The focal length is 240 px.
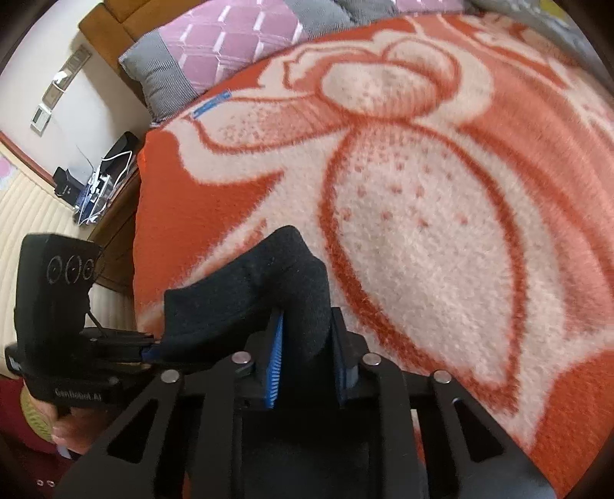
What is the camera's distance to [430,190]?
0.157 meters

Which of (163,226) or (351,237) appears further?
(163,226)

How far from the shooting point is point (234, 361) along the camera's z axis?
7.4cm

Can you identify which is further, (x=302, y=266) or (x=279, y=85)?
(x=279, y=85)

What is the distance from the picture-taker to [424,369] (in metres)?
0.113

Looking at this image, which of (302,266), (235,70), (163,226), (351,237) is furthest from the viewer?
(235,70)

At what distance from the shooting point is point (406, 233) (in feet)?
0.498

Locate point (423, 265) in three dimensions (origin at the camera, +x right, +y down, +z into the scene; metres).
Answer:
(0.077, 0.008, 0.139)

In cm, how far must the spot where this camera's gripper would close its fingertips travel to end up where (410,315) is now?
6.3

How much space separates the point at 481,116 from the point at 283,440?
31.8cm

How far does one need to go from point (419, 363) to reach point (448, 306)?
3.9cm

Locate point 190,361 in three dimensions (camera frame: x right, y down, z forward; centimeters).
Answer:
(-7.9, 7.5, 13.8)

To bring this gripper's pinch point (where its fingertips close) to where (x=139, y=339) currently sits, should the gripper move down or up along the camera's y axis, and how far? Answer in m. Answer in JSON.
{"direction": "down", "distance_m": 0.031}

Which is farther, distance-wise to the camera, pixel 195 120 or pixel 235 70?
pixel 235 70

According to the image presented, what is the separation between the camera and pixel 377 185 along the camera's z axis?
0.576 ft

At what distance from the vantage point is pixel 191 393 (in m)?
0.060

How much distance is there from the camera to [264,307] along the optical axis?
0.434ft

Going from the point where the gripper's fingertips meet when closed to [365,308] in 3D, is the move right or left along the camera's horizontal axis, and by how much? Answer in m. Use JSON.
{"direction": "right", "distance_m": 0.038}

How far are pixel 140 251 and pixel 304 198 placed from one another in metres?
0.236

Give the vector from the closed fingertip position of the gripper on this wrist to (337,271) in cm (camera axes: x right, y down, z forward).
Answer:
(2.2, -2.4, 3.1)

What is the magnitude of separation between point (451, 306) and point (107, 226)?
769 mm

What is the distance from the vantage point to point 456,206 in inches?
5.66

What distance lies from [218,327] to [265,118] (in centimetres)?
27.7

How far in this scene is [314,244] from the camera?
6.86 inches

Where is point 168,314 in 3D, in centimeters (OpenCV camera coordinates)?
(-10.2, 4.6, 15.2)

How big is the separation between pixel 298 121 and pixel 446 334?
10.44 inches

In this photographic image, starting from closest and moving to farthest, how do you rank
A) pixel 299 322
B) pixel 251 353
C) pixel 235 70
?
pixel 251 353 < pixel 299 322 < pixel 235 70
